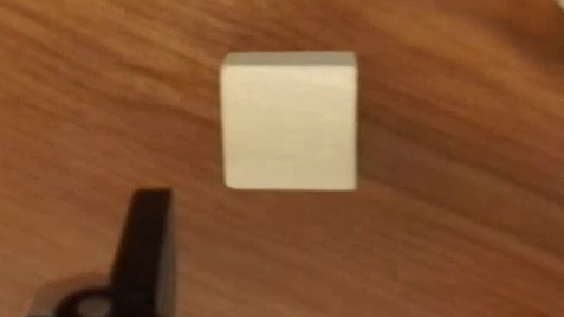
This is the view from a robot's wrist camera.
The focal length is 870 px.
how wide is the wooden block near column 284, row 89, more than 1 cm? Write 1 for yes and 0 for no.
1
